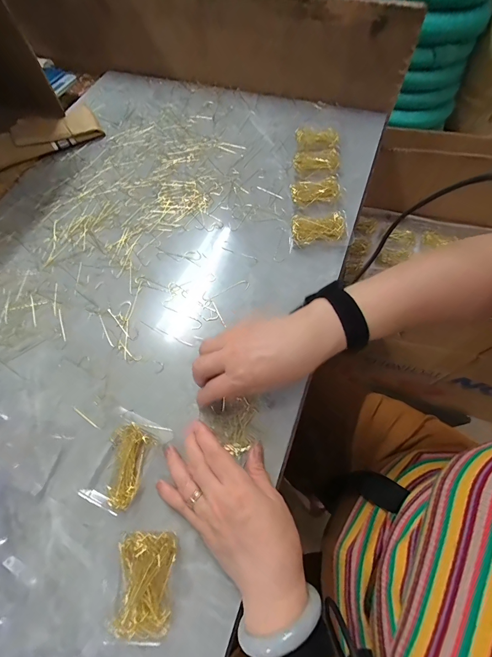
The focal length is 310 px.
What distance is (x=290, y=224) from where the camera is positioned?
1.459ft

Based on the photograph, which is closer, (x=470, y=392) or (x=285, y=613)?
(x=285, y=613)

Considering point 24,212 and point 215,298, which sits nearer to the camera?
point 215,298

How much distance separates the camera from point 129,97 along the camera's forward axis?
65.9cm

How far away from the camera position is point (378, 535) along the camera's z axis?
0.35 metres

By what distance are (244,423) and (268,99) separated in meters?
0.63

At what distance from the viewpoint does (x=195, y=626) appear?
264 millimetres

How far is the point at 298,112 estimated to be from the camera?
0.59 metres

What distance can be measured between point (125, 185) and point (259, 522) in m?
0.53

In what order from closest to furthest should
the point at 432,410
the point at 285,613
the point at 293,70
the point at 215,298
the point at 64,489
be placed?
the point at 285,613 < the point at 64,489 < the point at 215,298 < the point at 293,70 < the point at 432,410

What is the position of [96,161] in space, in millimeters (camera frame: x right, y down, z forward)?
(-270, -301, 562)

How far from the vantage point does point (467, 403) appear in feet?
2.64

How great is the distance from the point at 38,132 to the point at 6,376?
1.483 ft

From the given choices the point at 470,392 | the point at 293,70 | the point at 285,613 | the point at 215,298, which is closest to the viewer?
the point at 285,613

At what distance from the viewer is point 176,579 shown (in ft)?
0.91

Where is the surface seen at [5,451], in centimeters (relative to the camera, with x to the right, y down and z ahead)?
(-25.7, 13.2, 33.4)

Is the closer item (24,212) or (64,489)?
(64,489)

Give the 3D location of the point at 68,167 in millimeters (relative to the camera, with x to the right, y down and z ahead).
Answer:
(-316, -286, 556)

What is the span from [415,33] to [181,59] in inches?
18.28

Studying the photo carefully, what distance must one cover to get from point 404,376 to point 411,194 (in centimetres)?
44.0

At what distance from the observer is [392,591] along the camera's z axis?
276 mm

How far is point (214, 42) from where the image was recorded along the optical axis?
60.9cm

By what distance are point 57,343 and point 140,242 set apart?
0.588 feet
